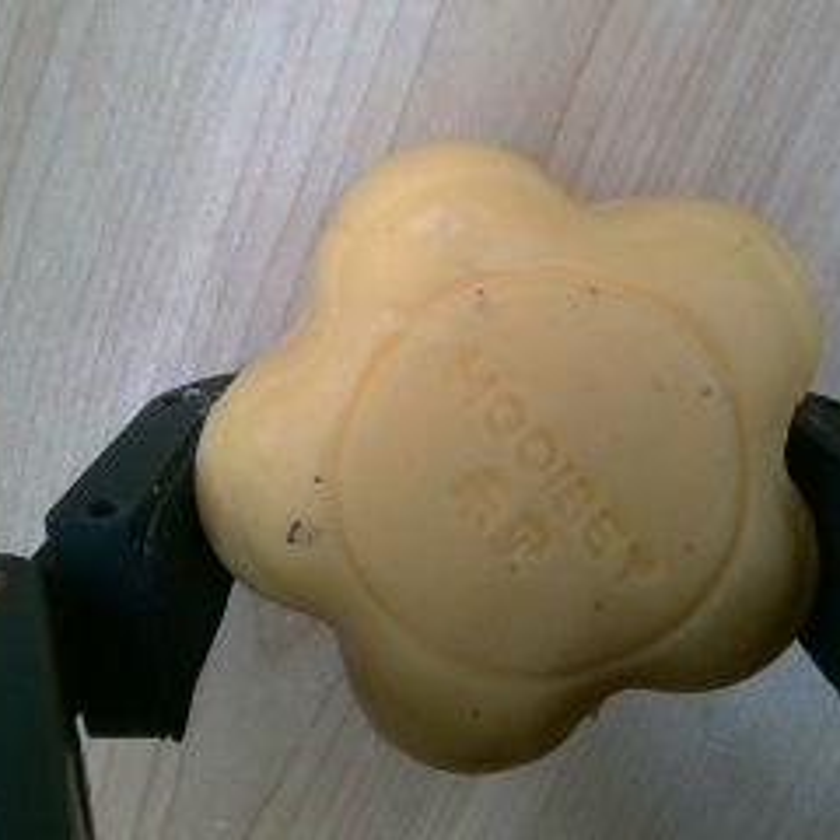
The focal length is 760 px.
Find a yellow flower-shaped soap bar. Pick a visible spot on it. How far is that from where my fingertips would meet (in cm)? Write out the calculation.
Where the fingertips would meet: pixel (478, 470), depth ≈ 11.4 cm
Yellow flower-shaped soap bar: pixel (491, 481), depth ≈ 6.3 cm
Forward = object depth - fingertip depth = 6.3 - 11.4 = -5.1 cm
Right of the fingertips ≈ -0.3 cm
Down from the fingertips ≈ -0.2 cm
Distance = sqrt(forward^2 + right^2 + down^2) = sqrt((-5.1)^2 + (-0.3)^2 + (-0.2)^2) = 5.1 cm
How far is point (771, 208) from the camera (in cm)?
9.7
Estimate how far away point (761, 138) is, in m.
0.096
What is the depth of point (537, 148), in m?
0.097
